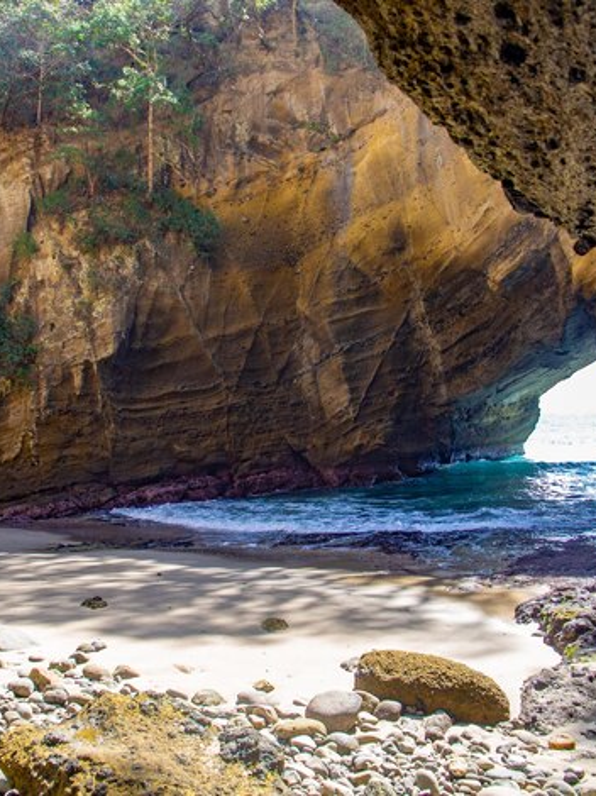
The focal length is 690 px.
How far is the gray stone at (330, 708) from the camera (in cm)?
289.8
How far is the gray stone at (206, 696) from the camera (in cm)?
302.8
